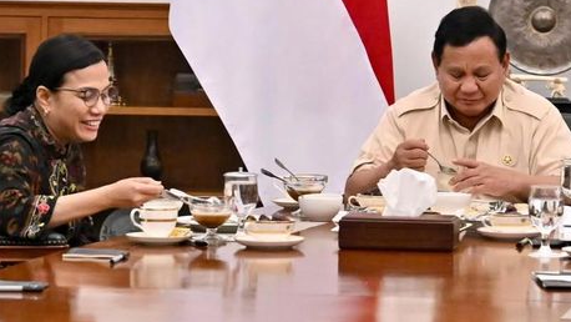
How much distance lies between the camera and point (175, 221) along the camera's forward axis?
4.68 m

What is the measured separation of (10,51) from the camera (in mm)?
10152

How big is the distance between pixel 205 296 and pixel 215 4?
6.04 meters

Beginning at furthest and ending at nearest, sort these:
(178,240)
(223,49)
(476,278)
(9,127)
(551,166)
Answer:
1. (223,49)
2. (551,166)
3. (9,127)
4. (178,240)
5. (476,278)

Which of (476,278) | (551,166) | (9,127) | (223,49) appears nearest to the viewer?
(476,278)

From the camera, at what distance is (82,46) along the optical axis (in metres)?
5.90

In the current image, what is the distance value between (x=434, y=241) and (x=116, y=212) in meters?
1.84

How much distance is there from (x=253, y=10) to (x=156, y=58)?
0.80m

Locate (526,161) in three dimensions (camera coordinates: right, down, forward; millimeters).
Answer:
(723, 2, 6876)

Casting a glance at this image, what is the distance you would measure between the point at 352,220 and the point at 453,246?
21cm

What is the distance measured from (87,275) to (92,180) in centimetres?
658

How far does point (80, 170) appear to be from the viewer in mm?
6120

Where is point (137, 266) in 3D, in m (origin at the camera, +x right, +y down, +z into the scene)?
(-0.26, 0.18, 3.98)

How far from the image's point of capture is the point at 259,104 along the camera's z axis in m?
9.34

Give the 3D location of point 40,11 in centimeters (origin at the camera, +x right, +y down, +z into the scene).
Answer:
(-106, -65, 998)

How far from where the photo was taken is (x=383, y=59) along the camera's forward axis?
9499 mm

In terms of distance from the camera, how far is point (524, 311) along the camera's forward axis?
319 centimetres

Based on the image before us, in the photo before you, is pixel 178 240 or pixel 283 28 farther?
pixel 283 28

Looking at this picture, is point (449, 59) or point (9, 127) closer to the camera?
point (9, 127)

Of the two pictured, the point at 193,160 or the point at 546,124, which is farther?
the point at 193,160

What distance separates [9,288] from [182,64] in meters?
6.68

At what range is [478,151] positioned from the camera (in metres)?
6.93

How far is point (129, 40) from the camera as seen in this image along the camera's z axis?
32.8ft
